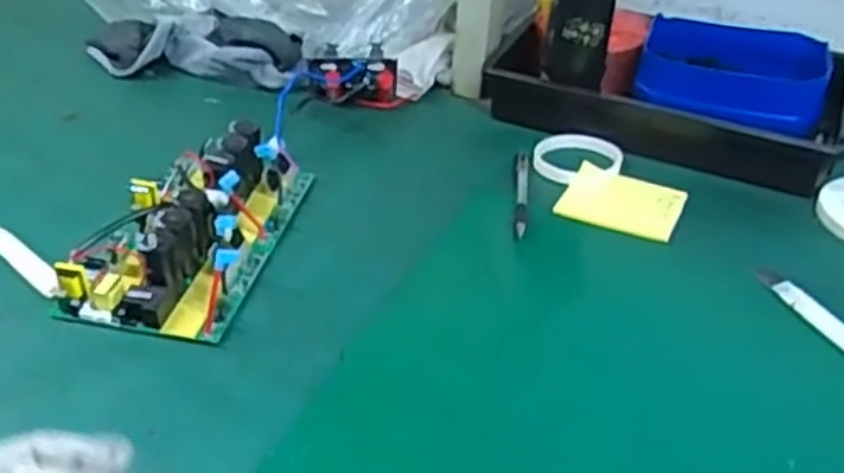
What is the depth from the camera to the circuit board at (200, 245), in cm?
71.8
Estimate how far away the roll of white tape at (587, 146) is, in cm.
85.9
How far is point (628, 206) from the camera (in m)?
0.800
